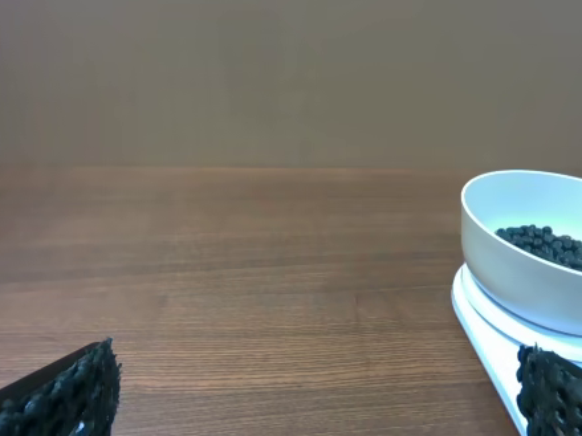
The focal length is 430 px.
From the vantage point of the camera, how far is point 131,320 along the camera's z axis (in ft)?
1.170

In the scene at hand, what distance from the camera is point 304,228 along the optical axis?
48.2cm

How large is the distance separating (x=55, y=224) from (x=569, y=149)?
0.707 metres

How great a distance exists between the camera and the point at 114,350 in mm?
329

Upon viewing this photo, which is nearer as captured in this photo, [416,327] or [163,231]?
[416,327]

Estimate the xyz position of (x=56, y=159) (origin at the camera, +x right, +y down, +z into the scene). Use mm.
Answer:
(-320, -80, 617)

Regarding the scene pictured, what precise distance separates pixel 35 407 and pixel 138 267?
0.360m

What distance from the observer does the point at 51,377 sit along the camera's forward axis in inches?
3.09

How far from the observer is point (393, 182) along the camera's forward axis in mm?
591

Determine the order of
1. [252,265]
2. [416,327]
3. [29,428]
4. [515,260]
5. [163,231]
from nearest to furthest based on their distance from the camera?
[29,428], [515,260], [416,327], [252,265], [163,231]

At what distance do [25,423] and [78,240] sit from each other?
0.421 meters

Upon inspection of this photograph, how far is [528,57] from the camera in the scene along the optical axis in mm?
559

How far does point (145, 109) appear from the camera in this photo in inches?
23.06

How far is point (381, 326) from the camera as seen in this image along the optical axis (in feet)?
1.143

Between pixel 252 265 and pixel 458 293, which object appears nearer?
pixel 458 293

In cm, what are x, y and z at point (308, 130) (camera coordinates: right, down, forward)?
(2.6, -12.3, 60.5)

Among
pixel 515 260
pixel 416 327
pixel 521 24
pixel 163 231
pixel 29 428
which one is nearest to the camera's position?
pixel 29 428

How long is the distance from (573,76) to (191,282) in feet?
1.904

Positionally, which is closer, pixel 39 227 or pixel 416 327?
pixel 416 327

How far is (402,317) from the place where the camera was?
358mm

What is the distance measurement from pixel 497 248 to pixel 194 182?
1.339 ft

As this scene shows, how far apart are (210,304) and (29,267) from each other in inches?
7.09

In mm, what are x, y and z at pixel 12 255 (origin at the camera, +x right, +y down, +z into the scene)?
(-265, 36, 435)
